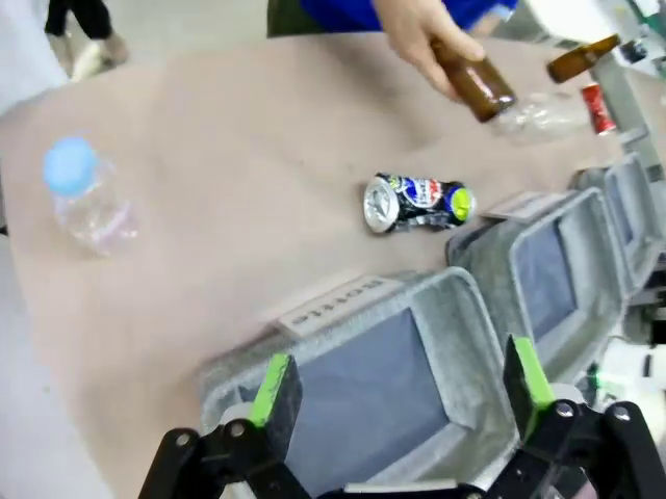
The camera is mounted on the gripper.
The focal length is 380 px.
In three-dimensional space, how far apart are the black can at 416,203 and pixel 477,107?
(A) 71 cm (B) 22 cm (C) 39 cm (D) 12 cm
(D)
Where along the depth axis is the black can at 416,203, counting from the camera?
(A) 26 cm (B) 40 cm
(B)
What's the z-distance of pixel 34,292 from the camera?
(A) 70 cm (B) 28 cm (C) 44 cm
(B)
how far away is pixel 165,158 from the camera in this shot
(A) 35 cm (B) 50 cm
(A)
